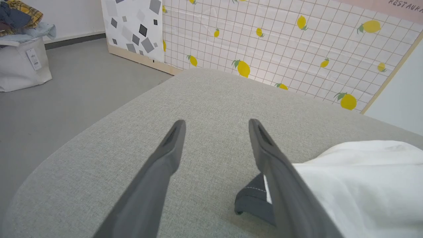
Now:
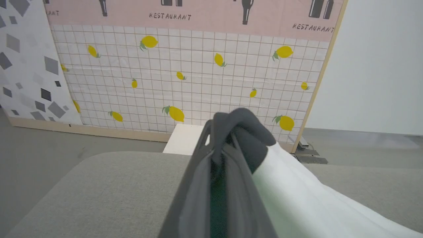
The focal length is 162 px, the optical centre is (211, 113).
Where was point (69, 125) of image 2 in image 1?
[153, 60]
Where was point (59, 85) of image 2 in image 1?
[156, 24]
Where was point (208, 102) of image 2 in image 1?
[276, 64]
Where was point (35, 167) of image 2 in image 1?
[127, 84]
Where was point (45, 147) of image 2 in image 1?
[133, 73]
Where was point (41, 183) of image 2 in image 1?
[132, 95]
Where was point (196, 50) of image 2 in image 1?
[282, 9]
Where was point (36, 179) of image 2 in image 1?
[128, 92]
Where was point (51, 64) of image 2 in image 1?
[155, 4]
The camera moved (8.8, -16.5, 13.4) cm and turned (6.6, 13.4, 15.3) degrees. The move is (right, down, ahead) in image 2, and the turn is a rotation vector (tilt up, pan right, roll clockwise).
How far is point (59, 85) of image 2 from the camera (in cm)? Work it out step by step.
Match in image 1: (156, 24)
Lens distortion: too large to triangulate
Depth ≈ 80.2 cm
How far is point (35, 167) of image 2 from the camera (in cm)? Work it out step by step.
Match in image 1: (127, 84)
Lens distortion: too large to triangulate
Depth ≈ 73.6 cm
